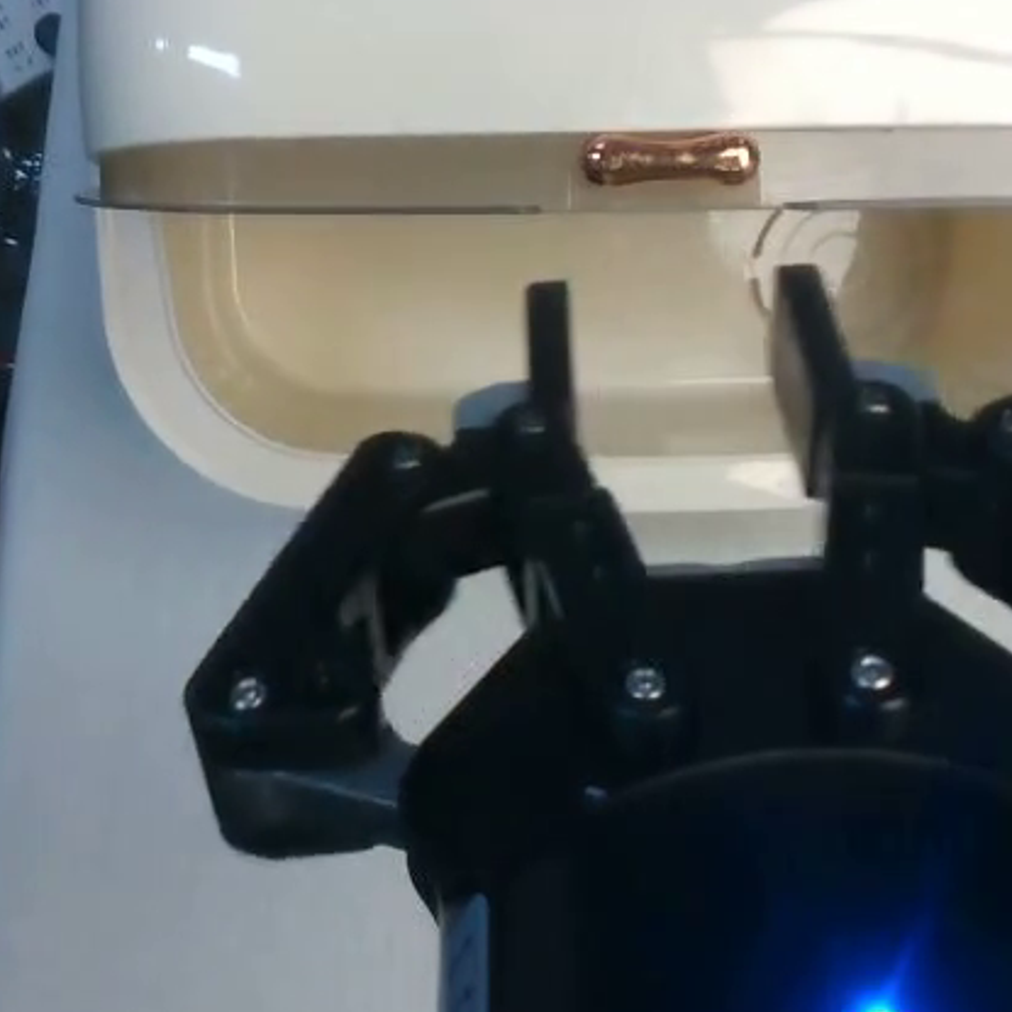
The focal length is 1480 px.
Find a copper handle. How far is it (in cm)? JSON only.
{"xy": [671, 157], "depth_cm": 36.3}
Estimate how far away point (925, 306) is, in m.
0.622
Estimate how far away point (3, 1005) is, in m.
0.734
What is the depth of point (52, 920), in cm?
72.1
